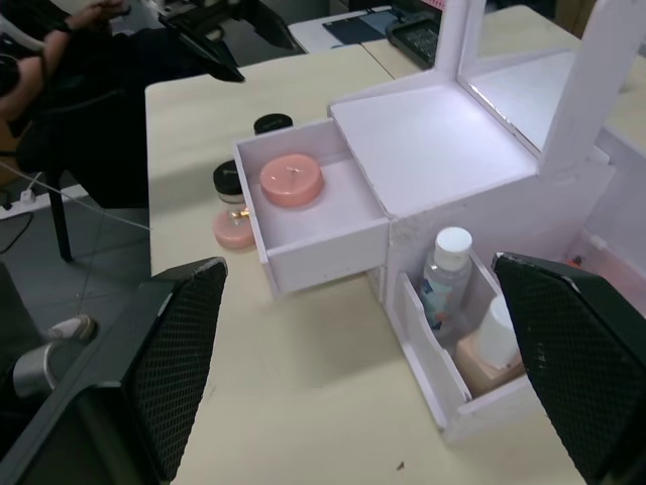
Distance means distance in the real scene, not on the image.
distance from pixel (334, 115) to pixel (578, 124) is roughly 19.0 cm
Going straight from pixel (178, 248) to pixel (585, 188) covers 37.8 cm.
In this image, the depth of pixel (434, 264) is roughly 27.2 cm.
